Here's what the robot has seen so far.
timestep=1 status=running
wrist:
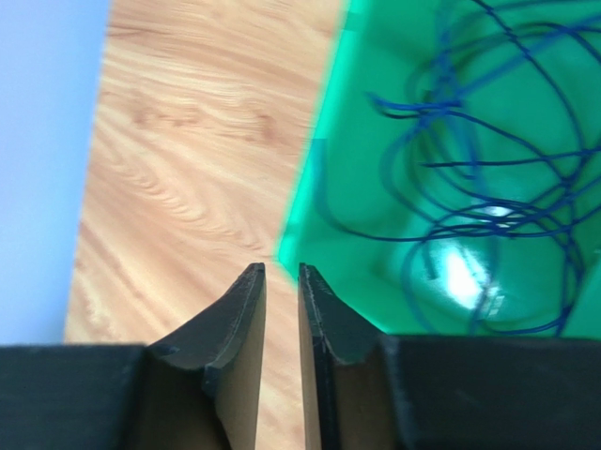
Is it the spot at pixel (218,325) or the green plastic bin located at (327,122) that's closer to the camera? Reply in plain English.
The spot at pixel (218,325) is nearer the lens.
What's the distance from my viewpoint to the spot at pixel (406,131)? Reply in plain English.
Looks like 205 millimeters.
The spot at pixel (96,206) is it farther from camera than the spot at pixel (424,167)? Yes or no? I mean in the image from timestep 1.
yes
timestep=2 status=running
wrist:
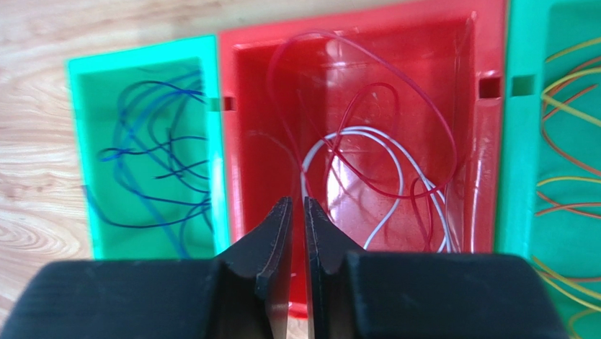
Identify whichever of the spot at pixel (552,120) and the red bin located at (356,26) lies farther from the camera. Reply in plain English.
The spot at pixel (552,120), I'd say.
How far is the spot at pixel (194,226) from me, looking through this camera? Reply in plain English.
I'd estimate 275 millimeters.
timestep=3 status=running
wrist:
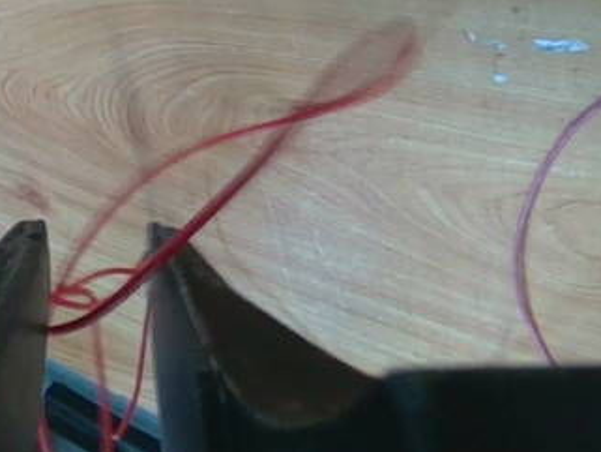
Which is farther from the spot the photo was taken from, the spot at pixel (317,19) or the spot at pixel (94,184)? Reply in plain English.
The farther one is the spot at pixel (94,184).
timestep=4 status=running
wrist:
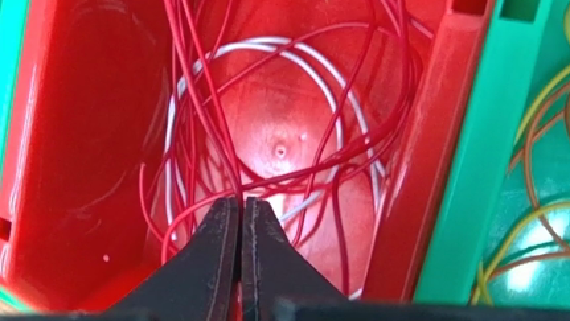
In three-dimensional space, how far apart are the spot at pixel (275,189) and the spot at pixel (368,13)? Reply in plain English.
I'd say 71 millimeters.
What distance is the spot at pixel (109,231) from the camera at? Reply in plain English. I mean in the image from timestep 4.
Estimated at 209 millimeters.
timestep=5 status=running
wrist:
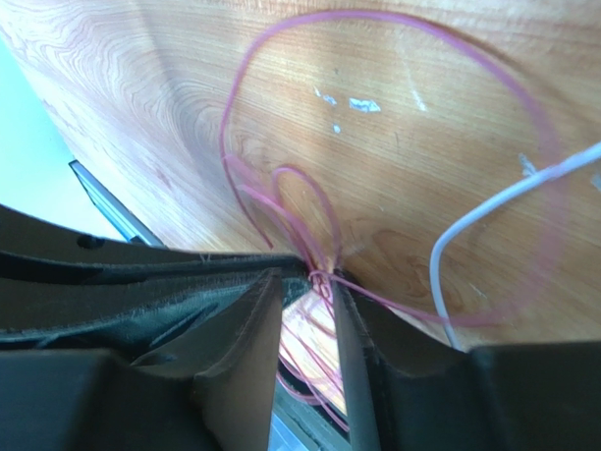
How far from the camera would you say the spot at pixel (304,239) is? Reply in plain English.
158 millimeters or so.
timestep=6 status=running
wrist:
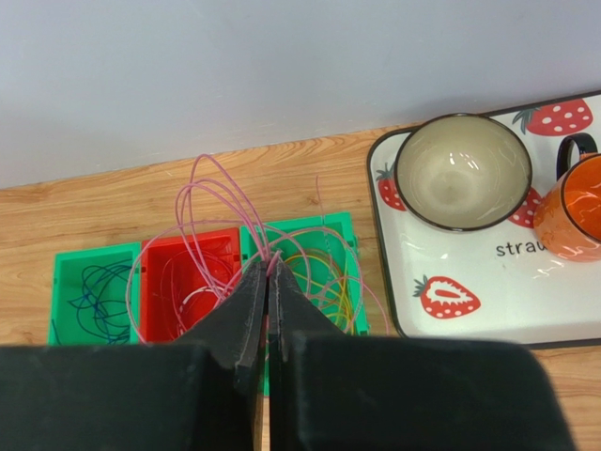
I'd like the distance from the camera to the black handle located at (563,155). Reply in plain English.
Roughly 444 millimeters from the viewpoint.
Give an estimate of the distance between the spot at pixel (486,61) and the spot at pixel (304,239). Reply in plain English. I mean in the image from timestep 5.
Roughly 101 millimeters.
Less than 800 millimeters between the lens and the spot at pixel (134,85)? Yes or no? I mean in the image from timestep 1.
yes
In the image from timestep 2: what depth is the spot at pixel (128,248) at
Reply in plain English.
Its depth is about 232 millimeters.
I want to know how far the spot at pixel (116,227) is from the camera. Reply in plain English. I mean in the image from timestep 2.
About 223 millimeters.
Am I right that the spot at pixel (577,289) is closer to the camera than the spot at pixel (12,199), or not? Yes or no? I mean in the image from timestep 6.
yes
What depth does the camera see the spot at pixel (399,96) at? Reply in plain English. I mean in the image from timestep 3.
That's 182 millimeters.
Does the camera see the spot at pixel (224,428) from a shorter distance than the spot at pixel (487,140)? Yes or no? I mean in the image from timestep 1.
yes
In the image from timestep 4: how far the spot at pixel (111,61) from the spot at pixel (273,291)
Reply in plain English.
Somewhere around 123 millimeters.
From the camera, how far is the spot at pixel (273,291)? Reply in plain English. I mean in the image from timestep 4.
86 millimeters, roughly.
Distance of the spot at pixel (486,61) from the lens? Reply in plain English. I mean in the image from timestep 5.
Maybe 67 millimeters.
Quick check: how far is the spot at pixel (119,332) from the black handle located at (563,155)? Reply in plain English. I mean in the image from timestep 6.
It comes to 562 millimeters.
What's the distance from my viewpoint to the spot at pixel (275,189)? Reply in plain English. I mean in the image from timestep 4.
Its depth is about 214 millimeters.
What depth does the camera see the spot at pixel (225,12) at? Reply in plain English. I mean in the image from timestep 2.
It's roughly 235 millimeters from the lens.
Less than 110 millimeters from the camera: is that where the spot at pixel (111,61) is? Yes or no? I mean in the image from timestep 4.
no
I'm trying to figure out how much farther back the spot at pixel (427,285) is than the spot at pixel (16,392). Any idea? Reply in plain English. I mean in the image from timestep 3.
Roughly 121 millimeters.
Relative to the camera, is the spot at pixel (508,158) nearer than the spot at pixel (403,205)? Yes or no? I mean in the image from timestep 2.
yes
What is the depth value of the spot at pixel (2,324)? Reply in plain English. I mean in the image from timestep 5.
Estimated at 126 millimeters.
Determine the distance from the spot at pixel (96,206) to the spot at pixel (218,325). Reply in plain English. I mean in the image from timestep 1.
About 459 millimeters apart.
